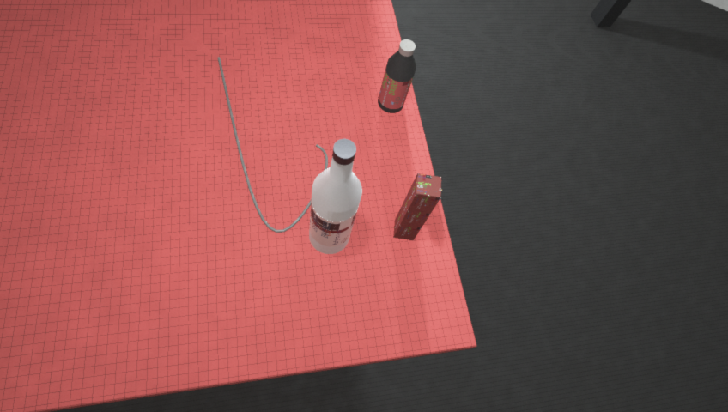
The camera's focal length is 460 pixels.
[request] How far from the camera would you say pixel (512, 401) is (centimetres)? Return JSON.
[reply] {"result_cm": 160.6}
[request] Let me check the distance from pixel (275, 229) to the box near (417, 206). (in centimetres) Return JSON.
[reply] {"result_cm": 27.3}
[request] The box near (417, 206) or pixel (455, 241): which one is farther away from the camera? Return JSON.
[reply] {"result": "pixel (455, 241)"}
